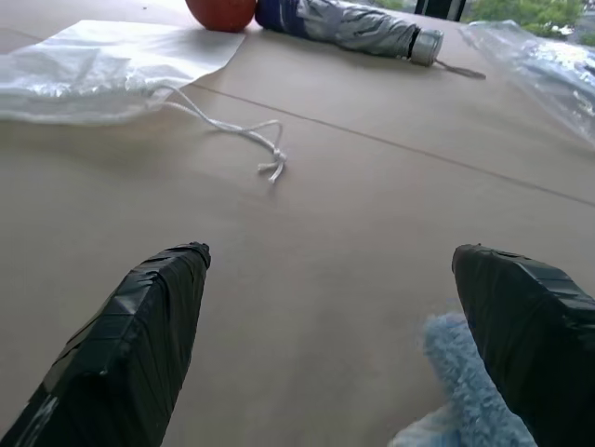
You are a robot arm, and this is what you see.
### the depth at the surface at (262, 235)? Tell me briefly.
That's 0.199 m.

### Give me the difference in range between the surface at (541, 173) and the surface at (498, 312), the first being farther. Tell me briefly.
The surface at (541, 173) is farther by 0.196 m.

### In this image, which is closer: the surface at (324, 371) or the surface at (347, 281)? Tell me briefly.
That would be the surface at (324, 371).

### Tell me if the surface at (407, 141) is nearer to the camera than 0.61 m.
yep

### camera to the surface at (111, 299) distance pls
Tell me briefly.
It's 0.067 m away.

